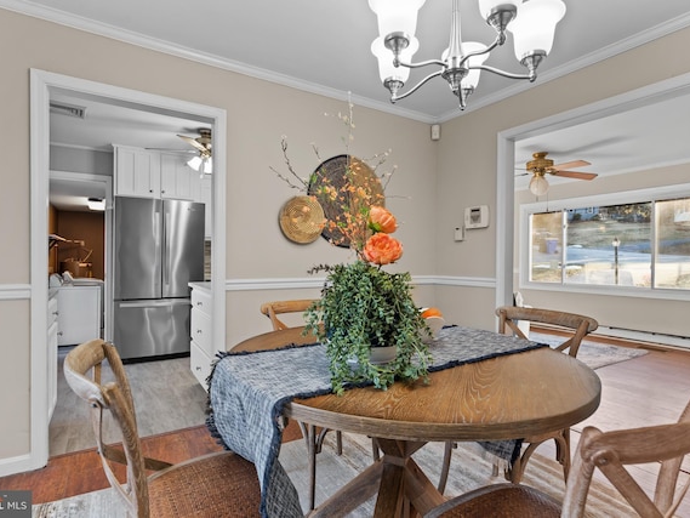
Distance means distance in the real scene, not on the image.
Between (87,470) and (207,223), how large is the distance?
3276 mm

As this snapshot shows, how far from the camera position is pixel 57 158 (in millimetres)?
4376

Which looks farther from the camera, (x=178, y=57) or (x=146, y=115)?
(x=146, y=115)

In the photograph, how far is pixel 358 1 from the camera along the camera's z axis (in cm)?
206

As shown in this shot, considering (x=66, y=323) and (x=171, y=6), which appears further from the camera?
(x=66, y=323)

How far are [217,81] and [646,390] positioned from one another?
4.47 m

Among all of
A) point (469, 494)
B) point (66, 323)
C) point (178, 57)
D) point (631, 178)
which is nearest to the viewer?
point (469, 494)

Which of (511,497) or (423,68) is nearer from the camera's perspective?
(511,497)

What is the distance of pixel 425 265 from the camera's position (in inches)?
148

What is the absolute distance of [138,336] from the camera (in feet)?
14.3

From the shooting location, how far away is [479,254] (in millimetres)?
3388

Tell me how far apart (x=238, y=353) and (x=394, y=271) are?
2.25 m

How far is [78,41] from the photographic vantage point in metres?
2.24

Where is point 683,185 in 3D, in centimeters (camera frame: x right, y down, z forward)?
(468, -102, 554)

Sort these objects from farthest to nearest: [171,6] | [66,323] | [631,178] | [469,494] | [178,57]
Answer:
[631,178], [66,323], [178,57], [171,6], [469,494]

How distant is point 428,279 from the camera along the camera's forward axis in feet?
12.4

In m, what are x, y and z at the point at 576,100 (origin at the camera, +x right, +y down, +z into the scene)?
(1.59, -1.09, 2.73)

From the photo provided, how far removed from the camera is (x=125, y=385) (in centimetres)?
117

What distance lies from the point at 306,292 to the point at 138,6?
2.09 meters

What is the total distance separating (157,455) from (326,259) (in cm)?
177

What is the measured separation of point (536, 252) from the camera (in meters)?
7.44

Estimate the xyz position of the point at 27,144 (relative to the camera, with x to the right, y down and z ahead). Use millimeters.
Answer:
(-1736, -623, 2100)

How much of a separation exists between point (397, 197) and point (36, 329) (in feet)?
9.04
